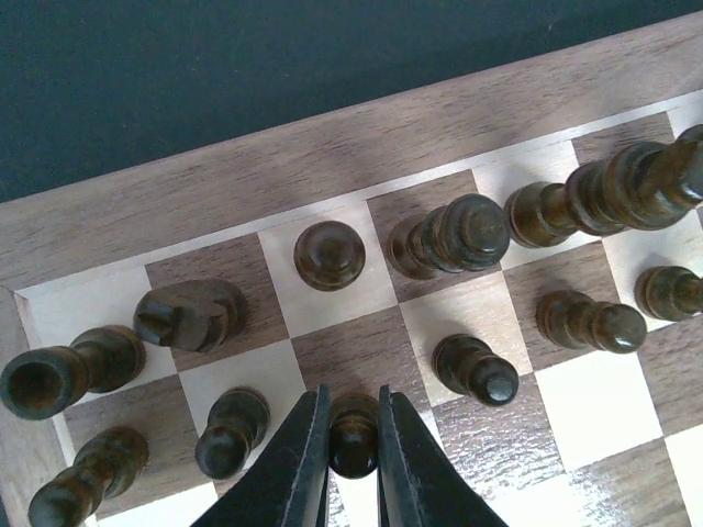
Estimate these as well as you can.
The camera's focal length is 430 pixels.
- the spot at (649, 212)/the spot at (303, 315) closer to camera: the spot at (649, 212)
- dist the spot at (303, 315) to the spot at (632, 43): 12.2 cm
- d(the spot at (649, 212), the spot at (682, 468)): 9.3 cm
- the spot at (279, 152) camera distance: 11.5 cm
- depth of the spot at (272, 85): 13.9 cm
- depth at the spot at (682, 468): 12.1 cm
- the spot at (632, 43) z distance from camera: 12.3 cm
